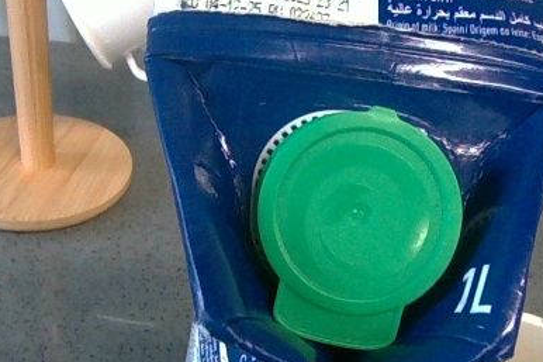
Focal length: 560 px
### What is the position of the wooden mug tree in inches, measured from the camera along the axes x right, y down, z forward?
[-6.0, -1.6, 14.2]

